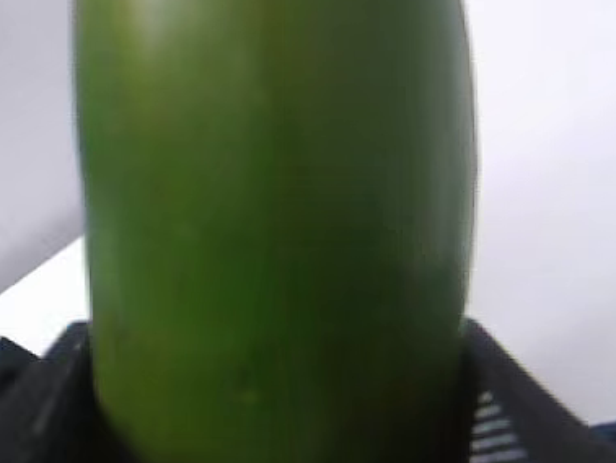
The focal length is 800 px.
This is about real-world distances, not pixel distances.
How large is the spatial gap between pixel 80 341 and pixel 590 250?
0.391m

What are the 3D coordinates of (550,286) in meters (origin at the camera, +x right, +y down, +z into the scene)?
(0.132, 0.030, 0.446)

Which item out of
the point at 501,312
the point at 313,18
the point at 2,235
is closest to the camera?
the point at 313,18

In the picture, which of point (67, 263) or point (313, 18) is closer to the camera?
point (313, 18)

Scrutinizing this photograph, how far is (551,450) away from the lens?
0.271 feet

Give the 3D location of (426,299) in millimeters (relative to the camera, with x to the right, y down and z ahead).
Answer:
(13, 7, 90)

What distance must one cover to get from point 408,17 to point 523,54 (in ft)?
1.730

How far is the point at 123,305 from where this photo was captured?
8.6 cm

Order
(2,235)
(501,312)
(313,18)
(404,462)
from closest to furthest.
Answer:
(313,18) < (404,462) < (501,312) < (2,235)

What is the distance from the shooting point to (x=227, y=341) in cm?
8.2

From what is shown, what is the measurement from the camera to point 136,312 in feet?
0.280

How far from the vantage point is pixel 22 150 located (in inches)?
24.17

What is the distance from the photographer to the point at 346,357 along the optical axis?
0.280ft

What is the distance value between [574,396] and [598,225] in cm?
10.7

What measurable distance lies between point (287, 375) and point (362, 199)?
0.020 metres

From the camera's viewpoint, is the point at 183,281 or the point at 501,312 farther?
the point at 501,312

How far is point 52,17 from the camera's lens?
567mm

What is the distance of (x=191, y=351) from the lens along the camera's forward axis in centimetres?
8.4

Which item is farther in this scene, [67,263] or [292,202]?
[67,263]

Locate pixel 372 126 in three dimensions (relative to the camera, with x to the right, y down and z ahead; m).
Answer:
(0.006, -0.010, 0.077)

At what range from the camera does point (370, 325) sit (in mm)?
85

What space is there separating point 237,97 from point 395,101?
1.6 centimetres

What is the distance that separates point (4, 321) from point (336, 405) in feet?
2.035
